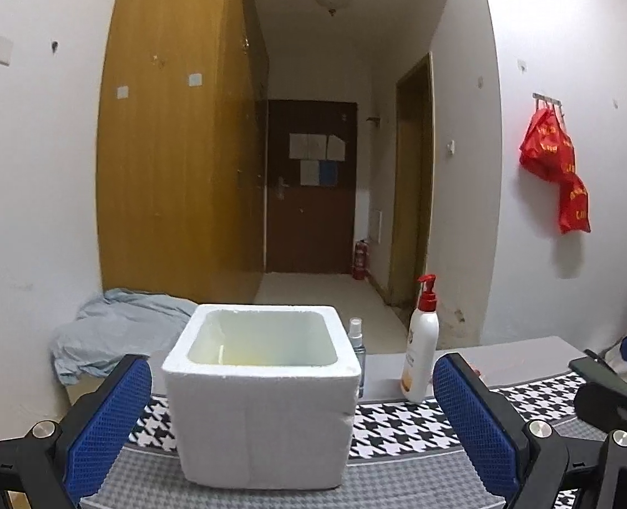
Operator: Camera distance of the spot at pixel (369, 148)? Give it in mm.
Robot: The depth is 3868 mm.
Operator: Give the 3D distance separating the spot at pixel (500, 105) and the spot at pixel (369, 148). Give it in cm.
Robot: My estimate is 265.5 cm.
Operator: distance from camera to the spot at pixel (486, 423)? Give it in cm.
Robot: Close to 7.5 cm.
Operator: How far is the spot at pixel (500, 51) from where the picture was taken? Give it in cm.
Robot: Maybe 122.4 cm.
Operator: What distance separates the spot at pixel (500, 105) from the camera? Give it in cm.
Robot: About 128.2 cm.
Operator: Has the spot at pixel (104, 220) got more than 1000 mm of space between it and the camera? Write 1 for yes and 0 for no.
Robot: 1
